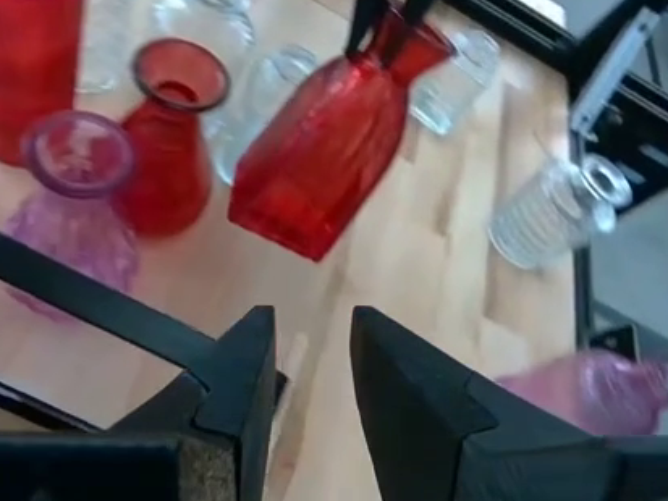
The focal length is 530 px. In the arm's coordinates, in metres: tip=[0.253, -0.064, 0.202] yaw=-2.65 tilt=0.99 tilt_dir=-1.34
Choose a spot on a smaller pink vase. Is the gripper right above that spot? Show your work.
Smaller pink vase: at (608, 393)
Where the gripper would land: (143, 485)
Gap right in the picture ≈ 0.234 m
Gap up in the picture ≈ 0.045 m
Picture right, in the arm's axes = (cos(yaw), sin(yaw)) = (cos(-2.65), sin(-2.65)) = (-0.882, -0.472)
Picture up, in the arm's axes = (-sin(yaw), cos(yaw)) = (0.472, -0.882)
Move = gap right * picture right + gap up * picture up = 0.234 * (-0.882, -0.472) + 0.045 * (0.472, -0.882) = (-0.185, -0.150) m
Goal = tip + move = (0.253, -0.064) + (-0.185, -0.150) = (0.068, -0.214) m
Distance to move = sqrt((-0.185)^2 + (-0.150)^2) = 0.238 m
Lined up (within 0.02 m)? 0.238 >= 0.02, so no
